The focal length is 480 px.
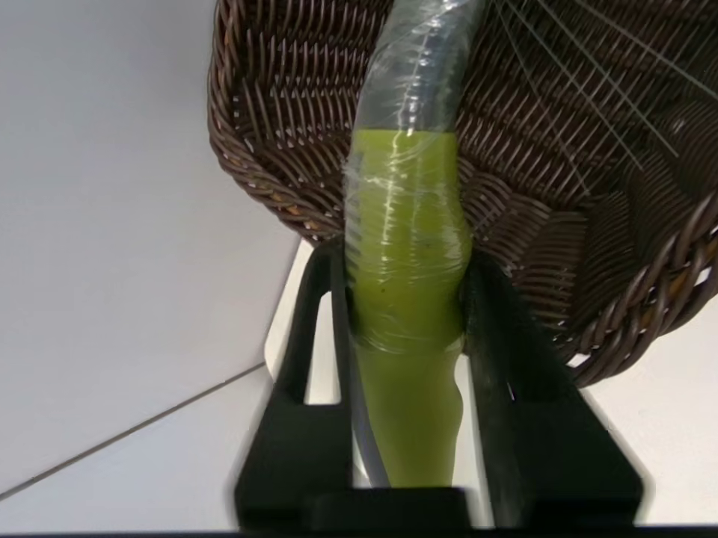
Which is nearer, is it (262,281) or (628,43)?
(628,43)

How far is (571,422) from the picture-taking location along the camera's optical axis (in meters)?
0.074

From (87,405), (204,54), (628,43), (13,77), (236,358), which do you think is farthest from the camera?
(236,358)

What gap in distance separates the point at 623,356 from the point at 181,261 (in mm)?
245

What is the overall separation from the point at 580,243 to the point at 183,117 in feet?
0.623

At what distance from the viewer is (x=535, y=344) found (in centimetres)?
9.0

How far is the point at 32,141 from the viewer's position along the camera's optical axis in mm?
194

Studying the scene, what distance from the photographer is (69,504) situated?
30.5 centimetres

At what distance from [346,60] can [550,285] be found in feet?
0.489

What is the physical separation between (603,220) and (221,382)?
0.330 metres

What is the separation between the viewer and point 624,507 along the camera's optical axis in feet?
0.207

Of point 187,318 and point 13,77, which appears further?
point 187,318

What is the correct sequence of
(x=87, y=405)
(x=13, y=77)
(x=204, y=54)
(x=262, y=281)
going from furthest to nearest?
1. (x=262, y=281)
2. (x=87, y=405)
3. (x=204, y=54)
4. (x=13, y=77)

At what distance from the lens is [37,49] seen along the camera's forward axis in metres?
0.175

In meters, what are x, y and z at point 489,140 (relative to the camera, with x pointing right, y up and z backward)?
(0.066, 0.064, -0.241)

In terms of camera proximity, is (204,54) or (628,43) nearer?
(628,43)

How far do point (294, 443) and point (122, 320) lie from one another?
0.836 ft

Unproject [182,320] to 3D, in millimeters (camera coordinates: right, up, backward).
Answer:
(-121, -35, -332)

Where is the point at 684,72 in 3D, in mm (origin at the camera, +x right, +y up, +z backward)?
(126, 77, -183)

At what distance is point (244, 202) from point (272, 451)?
250 millimetres

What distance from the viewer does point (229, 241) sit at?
0.320 m

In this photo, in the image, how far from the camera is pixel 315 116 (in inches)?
9.31

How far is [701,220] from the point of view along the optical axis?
0.120 m
